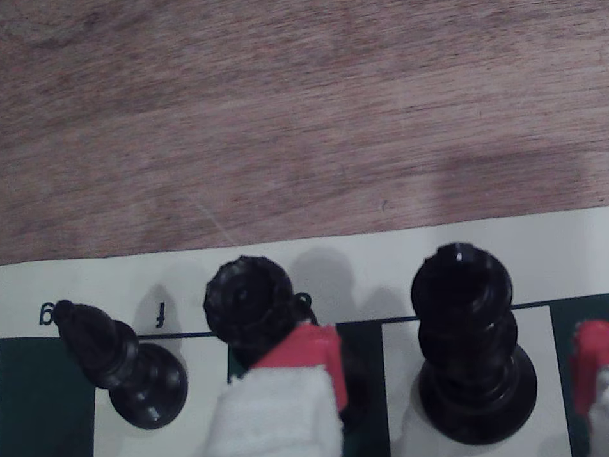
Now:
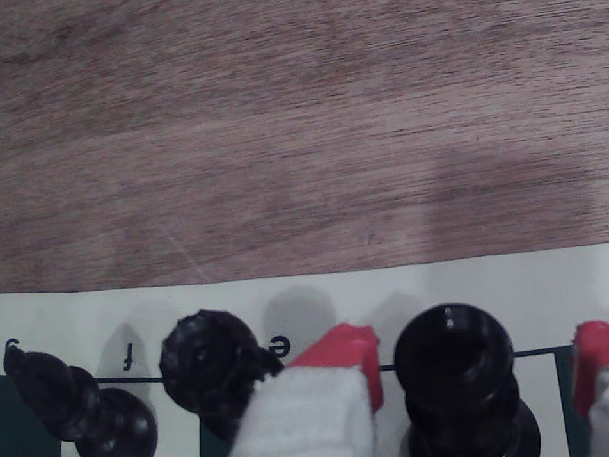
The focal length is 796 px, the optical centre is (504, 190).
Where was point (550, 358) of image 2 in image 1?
[546, 310]
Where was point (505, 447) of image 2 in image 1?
[504, 387]
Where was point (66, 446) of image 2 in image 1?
[101, 397]
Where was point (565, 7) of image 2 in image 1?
out of view
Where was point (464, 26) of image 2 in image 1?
[468, 13]
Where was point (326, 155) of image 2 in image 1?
[343, 130]
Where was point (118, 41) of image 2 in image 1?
[145, 27]
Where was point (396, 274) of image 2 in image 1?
[408, 235]
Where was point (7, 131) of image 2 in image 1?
[38, 111]
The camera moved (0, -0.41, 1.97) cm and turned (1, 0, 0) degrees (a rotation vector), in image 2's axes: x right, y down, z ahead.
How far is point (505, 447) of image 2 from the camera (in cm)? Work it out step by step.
Match in image 1: (504, 387)
Lens distortion: too large to triangulate
Depth ~ 12.8 cm
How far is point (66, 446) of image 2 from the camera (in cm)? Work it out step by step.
Match in image 1: (101, 397)
Lens distortion: too large to triangulate
Depth ~ 14.3 cm
